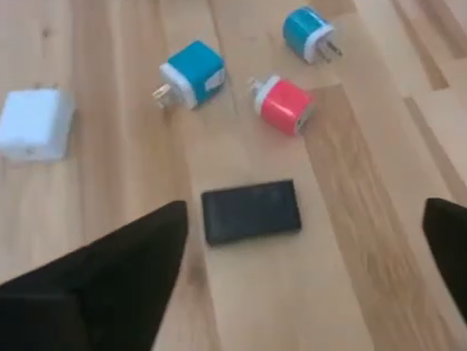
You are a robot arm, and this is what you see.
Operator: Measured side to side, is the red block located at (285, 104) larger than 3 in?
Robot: no
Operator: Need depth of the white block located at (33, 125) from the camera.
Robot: Approximately 9.8 in.
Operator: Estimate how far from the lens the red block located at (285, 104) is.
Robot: I'd say 10.1 in.
